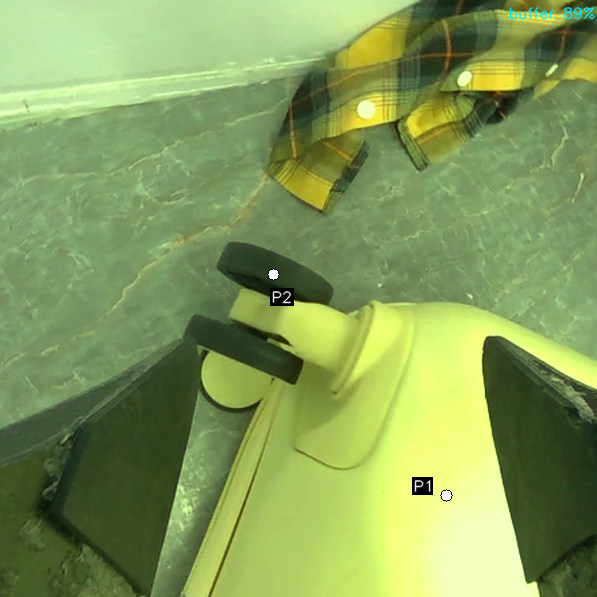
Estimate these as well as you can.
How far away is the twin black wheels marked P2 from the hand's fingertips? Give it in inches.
3.3

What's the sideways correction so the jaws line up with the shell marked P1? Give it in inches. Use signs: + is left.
-1.4

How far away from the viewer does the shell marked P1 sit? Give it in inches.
7.1

